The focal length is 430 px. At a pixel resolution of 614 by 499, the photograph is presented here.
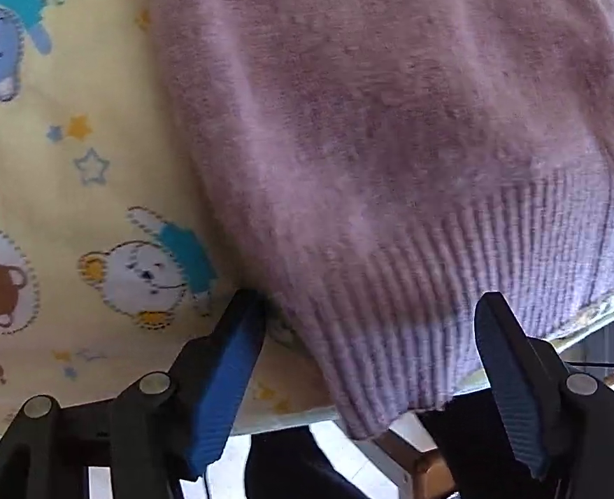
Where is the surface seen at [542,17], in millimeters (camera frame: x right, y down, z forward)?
(87, -86, 126)

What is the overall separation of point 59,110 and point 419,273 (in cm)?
10.4

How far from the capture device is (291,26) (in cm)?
10.5

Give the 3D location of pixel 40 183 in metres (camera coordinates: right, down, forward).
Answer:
(-0.069, -0.014, 0.094)

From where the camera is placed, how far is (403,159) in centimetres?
11.3

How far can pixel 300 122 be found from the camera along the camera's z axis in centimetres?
10.9

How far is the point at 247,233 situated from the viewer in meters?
0.105

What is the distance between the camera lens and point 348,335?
112 mm

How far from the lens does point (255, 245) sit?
106 mm

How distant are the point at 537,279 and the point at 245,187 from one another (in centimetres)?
10.0

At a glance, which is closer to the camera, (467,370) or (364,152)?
(364,152)

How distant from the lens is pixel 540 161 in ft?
0.383

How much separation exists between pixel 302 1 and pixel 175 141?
0.170ft

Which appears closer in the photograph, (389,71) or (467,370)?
(389,71)

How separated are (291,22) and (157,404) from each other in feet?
0.319

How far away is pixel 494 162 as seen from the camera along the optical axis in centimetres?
11.4

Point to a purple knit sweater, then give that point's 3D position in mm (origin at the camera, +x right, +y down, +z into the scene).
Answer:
(436,19), at (38, -69, 112)
